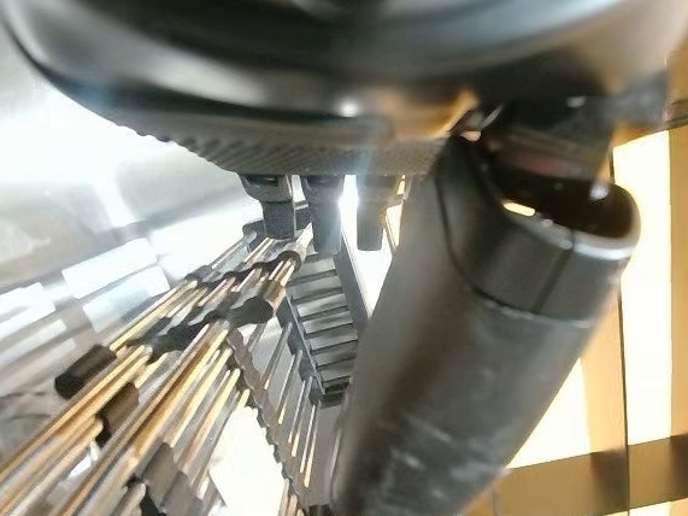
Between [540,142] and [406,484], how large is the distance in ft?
0.21

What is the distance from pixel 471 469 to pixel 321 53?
7.1 centimetres

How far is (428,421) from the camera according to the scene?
60mm

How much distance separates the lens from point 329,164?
91mm

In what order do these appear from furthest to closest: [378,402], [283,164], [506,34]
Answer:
[283,164] → [378,402] → [506,34]

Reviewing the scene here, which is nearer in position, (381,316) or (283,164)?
(381,316)

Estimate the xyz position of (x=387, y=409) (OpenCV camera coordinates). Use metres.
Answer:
(0.008, 0.027, 0.063)

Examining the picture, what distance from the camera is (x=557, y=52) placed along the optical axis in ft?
0.15

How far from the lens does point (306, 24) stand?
4.4 cm

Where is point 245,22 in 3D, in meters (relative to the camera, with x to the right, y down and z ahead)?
(-0.011, -0.027, 0.045)

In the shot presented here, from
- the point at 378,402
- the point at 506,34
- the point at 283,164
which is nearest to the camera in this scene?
the point at 506,34

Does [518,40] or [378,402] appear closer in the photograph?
[518,40]

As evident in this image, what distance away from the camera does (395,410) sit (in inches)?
2.45

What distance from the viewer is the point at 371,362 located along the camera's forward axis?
68 millimetres

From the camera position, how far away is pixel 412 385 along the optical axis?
0.194 feet

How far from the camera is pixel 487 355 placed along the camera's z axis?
5.2 cm

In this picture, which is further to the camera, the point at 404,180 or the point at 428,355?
the point at 404,180

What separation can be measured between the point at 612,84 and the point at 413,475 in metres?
0.07

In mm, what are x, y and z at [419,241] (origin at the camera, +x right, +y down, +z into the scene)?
(12, -2, 56)

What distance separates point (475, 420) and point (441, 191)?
0.04m

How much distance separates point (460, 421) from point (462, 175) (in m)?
0.04

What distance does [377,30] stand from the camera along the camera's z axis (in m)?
0.04
